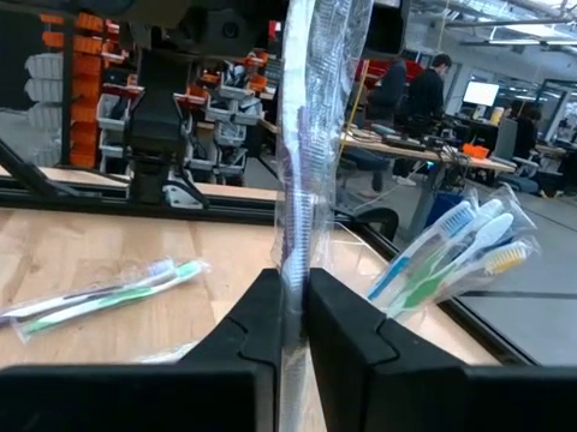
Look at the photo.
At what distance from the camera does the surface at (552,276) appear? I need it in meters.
3.189m

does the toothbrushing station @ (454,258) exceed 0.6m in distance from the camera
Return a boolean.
False

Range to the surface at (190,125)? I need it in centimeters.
214.1cm

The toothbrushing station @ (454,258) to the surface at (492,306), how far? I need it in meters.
2.477m

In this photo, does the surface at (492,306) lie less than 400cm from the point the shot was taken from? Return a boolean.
True

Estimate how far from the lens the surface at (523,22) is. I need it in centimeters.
492.0cm

